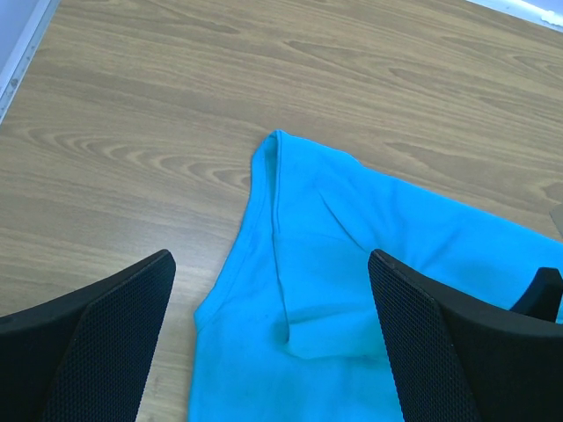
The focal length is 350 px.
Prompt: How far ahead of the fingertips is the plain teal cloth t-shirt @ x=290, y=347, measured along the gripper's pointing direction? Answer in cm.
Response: 2.0

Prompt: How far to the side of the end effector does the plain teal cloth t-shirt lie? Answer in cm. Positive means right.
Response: +1.2

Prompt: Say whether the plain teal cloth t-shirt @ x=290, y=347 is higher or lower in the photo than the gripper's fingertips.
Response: lower

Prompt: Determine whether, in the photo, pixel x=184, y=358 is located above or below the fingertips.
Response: below

